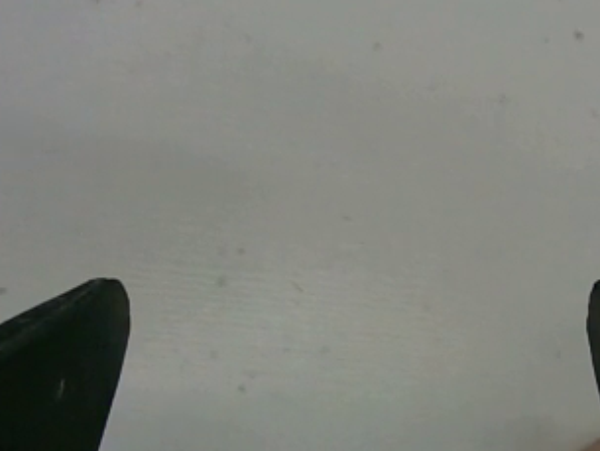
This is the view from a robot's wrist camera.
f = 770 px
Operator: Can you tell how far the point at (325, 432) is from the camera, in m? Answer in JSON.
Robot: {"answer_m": 0.339}
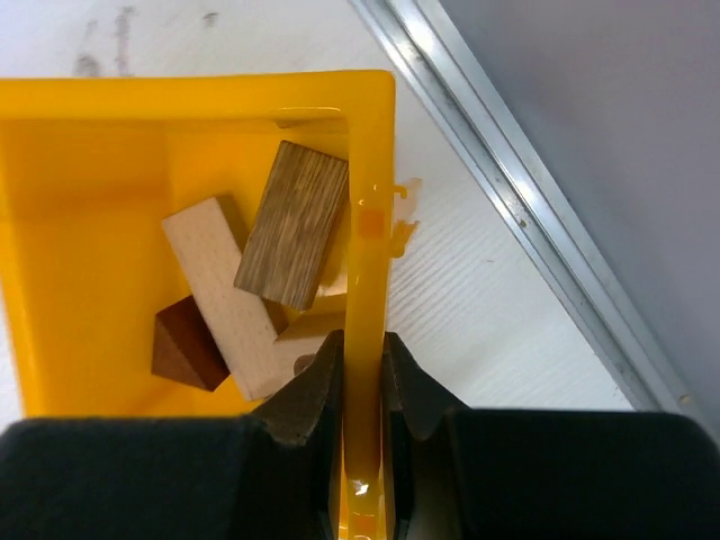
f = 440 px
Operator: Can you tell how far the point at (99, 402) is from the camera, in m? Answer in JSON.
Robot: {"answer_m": 0.163}
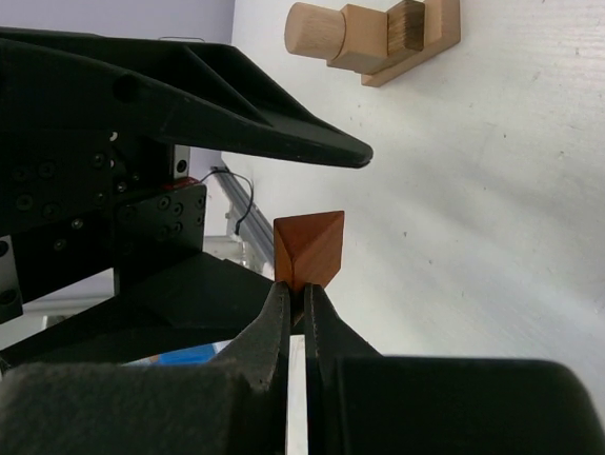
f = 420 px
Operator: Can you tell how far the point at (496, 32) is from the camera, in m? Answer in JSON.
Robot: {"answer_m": 0.219}
